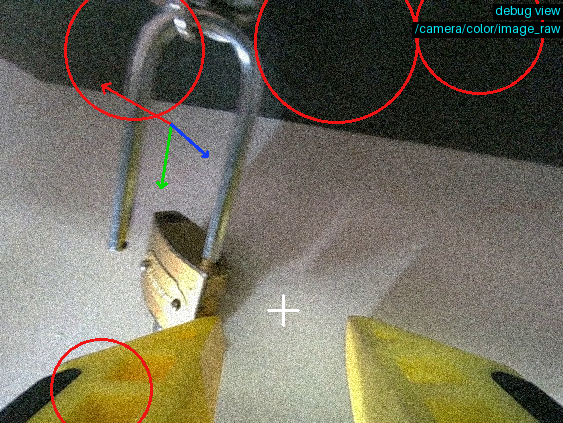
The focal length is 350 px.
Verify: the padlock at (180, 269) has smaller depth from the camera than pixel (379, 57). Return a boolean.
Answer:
False
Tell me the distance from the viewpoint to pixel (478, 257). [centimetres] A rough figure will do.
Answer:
9 cm
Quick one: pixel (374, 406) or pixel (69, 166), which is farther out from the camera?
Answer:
Pixel (69, 166)
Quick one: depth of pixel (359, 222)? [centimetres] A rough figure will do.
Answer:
10 cm
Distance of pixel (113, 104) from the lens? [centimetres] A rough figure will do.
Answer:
13 cm
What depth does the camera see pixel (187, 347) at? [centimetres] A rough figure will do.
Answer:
7 cm
